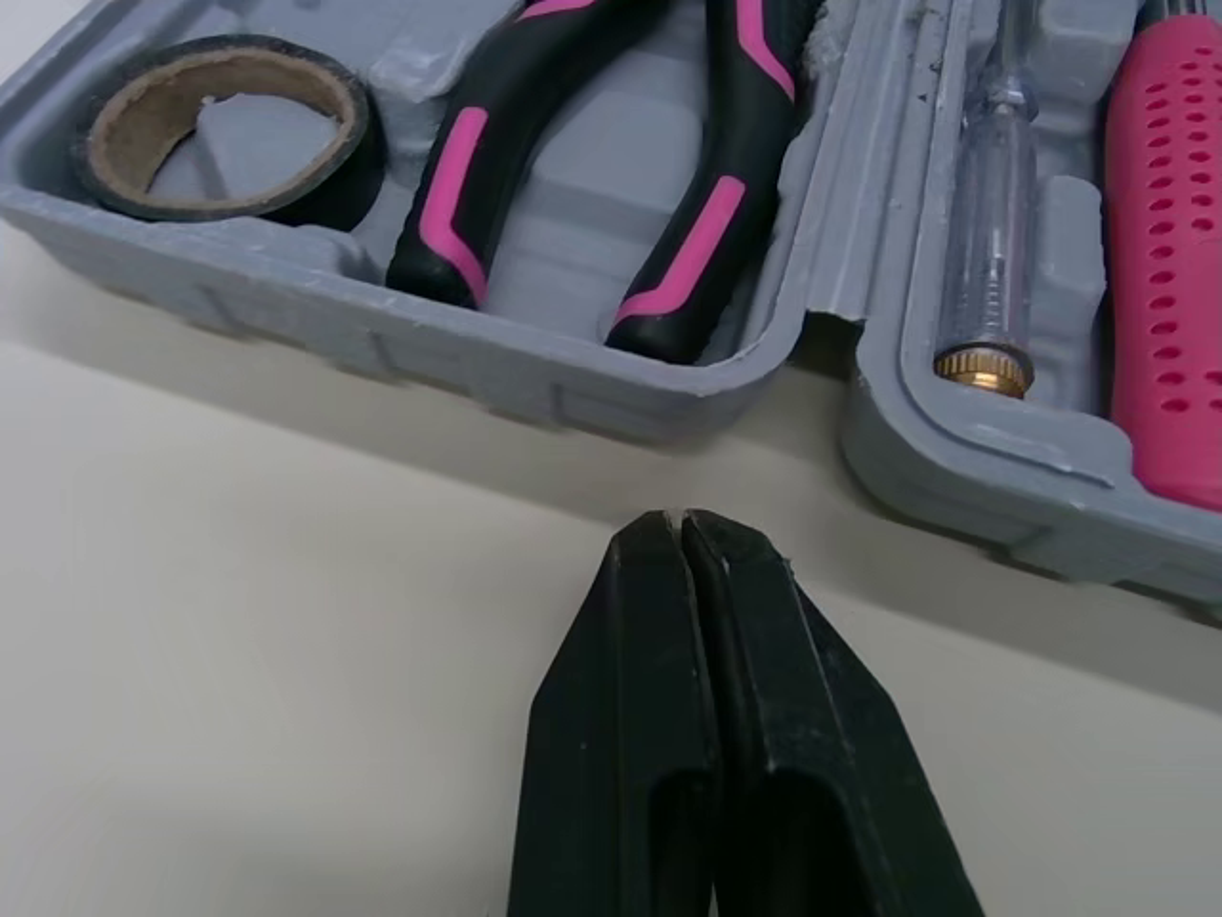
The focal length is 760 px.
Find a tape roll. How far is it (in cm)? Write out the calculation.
Position in the image: (138, 119)
Edge pixels: (82, 122), (381, 137)
Span in pixels = sqrt((381 - 82)^2 + (137 - 122)^2) = 299 px
Actual span: about 4.5 cm
Distance = focal length * actual span / span in pixels = 760 * 4.5 / 299 = 11.4 cm
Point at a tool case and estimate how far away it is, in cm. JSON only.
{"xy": [1028, 476], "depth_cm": 8.8}
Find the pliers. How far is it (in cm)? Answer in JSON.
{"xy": [545, 52], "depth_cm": 12.2}
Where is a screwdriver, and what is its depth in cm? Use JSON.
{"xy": [1165, 119], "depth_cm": 12.4}
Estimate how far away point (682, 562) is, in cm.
8.1
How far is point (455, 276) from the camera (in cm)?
10.3
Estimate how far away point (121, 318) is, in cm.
11.6
